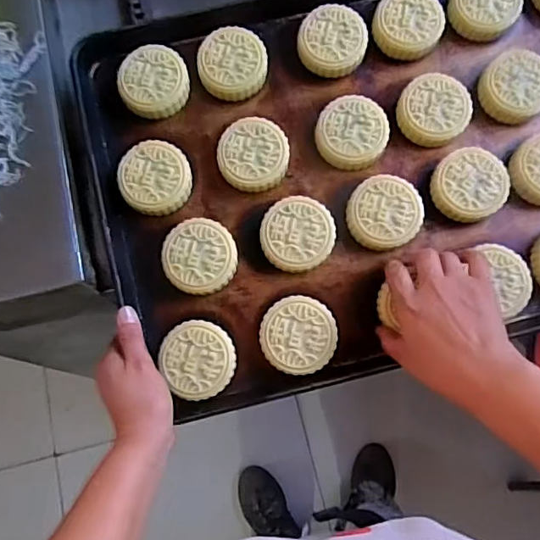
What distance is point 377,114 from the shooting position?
0.53 m

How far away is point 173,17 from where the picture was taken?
56.3cm

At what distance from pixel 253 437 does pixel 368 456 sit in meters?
0.28

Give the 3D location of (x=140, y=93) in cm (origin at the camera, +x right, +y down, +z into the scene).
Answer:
(-13.1, -17.9, 53.1)

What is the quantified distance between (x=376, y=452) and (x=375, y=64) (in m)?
0.96

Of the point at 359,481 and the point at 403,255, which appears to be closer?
the point at 403,255

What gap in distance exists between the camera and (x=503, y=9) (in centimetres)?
54.7

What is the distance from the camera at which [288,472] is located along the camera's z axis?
4.162ft

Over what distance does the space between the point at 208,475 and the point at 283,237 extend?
36.18 inches

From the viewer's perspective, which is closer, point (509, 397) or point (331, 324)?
point (509, 397)

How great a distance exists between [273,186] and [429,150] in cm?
16.8

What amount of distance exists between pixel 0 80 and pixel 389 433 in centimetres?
108.3

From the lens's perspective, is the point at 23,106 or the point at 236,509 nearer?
the point at 23,106

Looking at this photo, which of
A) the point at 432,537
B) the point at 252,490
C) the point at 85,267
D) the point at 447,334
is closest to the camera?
the point at 432,537

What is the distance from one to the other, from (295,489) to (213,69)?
1.03 meters

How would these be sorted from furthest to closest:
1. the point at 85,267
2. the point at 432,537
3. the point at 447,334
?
the point at 85,267, the point at 447,334, the point at 432,537

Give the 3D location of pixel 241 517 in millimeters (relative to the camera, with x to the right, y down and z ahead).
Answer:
(-67, 575, 1227)

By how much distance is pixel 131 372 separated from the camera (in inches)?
17.55

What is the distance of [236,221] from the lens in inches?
20.93

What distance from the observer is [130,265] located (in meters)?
0.52

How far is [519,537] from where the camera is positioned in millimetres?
1088

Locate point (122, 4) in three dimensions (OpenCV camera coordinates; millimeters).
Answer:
(-172, -309, 609)

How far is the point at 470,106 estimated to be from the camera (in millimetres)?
533
